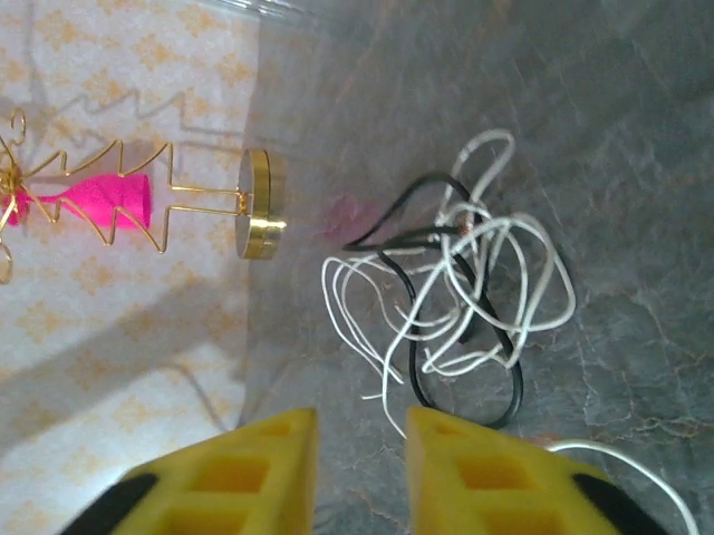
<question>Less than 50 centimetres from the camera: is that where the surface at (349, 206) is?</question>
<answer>yep</answer>
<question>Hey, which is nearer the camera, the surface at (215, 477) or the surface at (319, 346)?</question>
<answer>surface at (215, 477)</answer>
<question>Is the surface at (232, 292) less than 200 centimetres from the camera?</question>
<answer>yep</answer>
